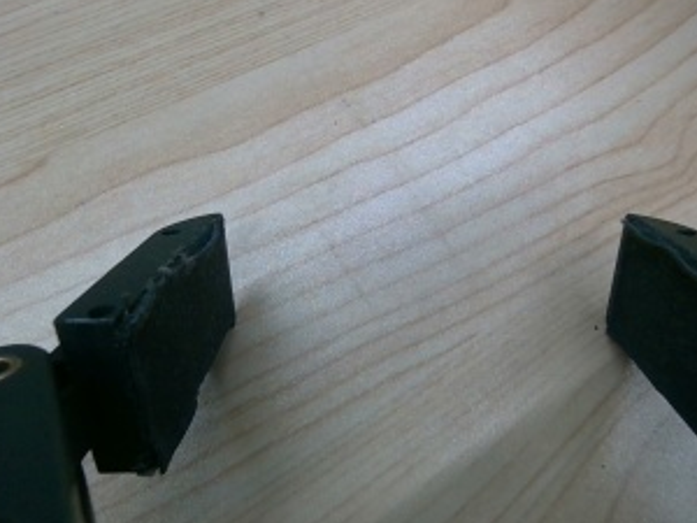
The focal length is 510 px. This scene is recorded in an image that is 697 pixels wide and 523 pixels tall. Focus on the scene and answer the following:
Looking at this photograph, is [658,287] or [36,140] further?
[36,140]

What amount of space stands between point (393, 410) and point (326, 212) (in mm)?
45

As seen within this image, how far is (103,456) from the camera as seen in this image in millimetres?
68

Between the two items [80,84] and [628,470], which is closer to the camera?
[628,470]

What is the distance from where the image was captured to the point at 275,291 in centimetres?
10.5

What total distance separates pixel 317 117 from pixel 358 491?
0.274ft

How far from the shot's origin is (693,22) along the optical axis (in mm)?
130

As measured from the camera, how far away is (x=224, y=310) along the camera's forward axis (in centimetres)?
9.1

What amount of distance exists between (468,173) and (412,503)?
70mm

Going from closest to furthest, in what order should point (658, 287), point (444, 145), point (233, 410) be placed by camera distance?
point (658, 287) → point (233, 410) → point (444, 145)

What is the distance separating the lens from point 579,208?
109mm

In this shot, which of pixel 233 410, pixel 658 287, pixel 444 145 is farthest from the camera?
pixel 444 145

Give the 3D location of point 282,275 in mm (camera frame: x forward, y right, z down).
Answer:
(106, -14, 3)

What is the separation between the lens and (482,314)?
100mm

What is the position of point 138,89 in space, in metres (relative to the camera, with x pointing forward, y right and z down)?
(0.130, -0.052, -0.043)

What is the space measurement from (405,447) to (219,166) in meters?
0.074

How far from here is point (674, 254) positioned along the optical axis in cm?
6.8

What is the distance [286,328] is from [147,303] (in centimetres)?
3.9

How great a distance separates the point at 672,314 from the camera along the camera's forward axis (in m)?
0.068

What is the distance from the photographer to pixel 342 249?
0.108 meters

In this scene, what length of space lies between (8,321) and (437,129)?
0.329 feet

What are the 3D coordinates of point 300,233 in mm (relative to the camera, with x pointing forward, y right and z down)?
(110, -10, -6)

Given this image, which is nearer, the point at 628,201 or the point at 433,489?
the point at 433,489
